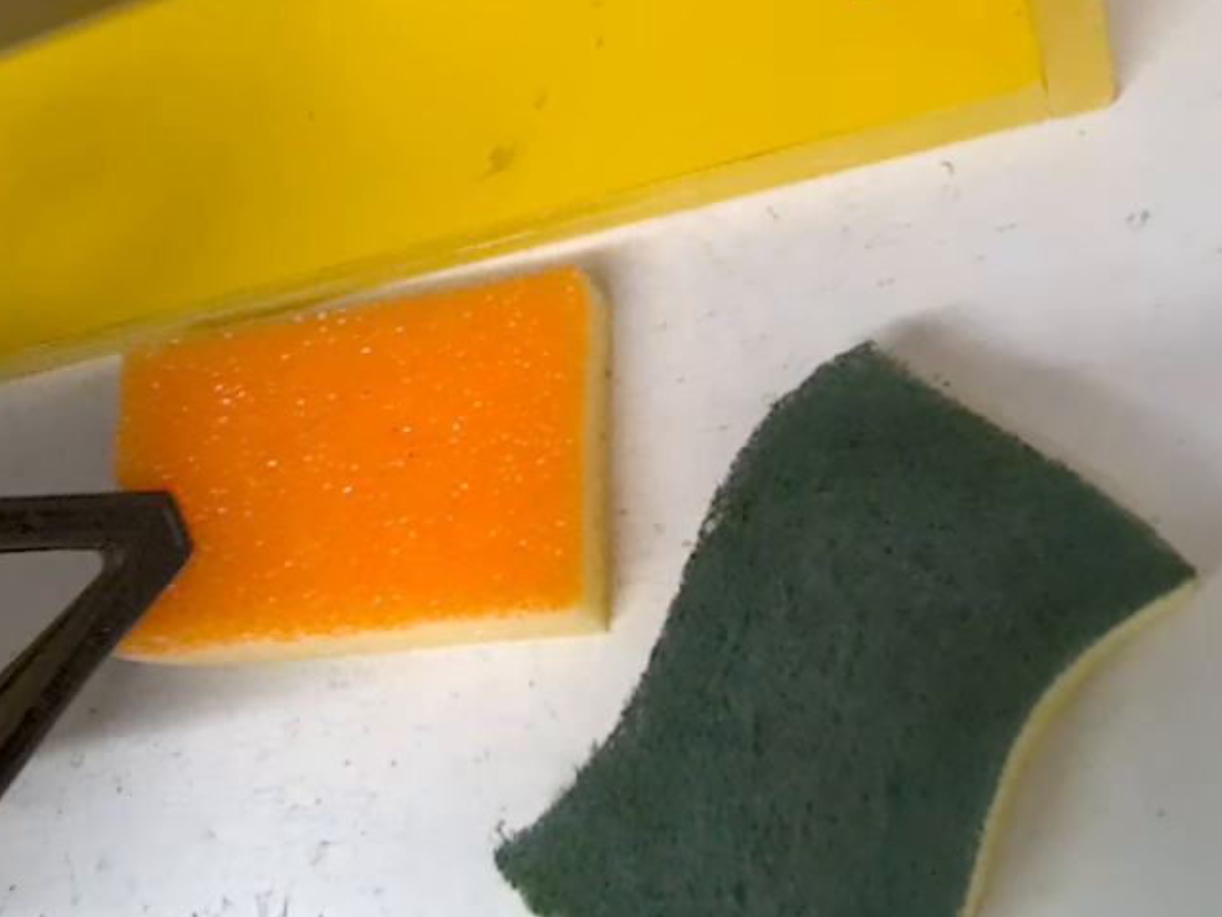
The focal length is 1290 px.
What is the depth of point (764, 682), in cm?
21.8
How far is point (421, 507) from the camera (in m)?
0.265
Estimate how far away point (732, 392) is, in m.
0.265
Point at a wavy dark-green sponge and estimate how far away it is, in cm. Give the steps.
Location: (842, 742)
Edge pixels: (650, 657), (981, 861)
Apparent size = √((981 − 650)² + (861 − 657)²) = 389 px
Real size ≈ 6.2 cm
Depth = focal length × real size / apparent size = 1290 × 6.2 / 389 = 20.6 cm
